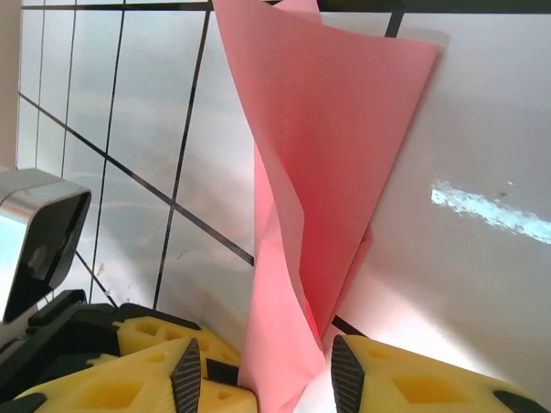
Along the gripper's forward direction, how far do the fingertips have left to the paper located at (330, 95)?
0.060 m

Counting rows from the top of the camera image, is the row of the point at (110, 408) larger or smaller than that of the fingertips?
larger

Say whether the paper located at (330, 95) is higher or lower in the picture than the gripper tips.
higher

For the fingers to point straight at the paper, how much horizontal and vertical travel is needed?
right: 0.022 m / up: 0.057 m

